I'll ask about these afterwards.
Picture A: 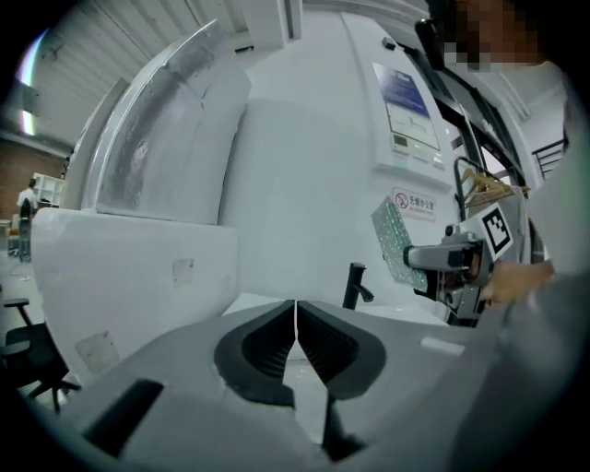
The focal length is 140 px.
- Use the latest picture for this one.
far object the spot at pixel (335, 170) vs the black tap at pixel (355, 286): The spot at pixel (335, 170)
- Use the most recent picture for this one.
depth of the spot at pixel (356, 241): 48.4 cm
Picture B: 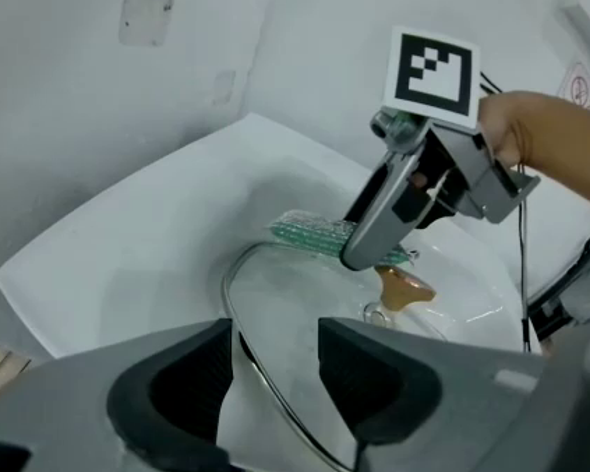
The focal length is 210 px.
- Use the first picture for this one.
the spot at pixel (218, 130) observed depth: 35.6 cm
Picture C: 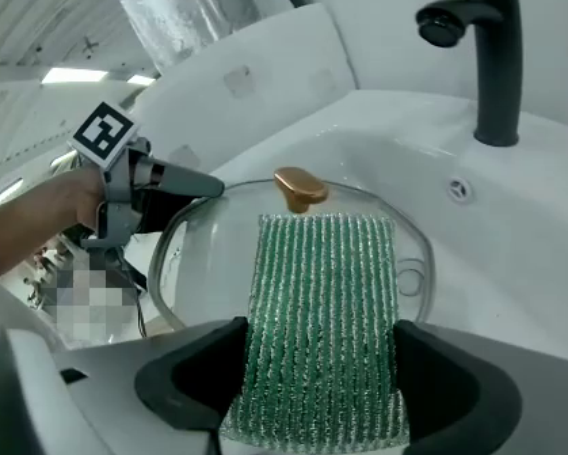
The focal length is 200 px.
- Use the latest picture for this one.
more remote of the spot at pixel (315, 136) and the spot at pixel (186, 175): The spot at pixel (315, 136)
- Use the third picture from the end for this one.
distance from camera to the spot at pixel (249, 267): 49.4 cm
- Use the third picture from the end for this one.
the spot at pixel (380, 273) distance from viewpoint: 47.4 cm
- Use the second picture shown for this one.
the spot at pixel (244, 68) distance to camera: 30.2 cm
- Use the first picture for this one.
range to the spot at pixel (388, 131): 45.0 cm
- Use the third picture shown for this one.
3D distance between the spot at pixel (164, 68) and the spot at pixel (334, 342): 62.2 cm
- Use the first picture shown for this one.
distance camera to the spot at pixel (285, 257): 49.1 cm
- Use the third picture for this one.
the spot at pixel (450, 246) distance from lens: 18.9 cm
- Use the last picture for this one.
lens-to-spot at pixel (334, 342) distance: 7.7 cm
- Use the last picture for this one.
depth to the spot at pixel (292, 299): 8.9 cm
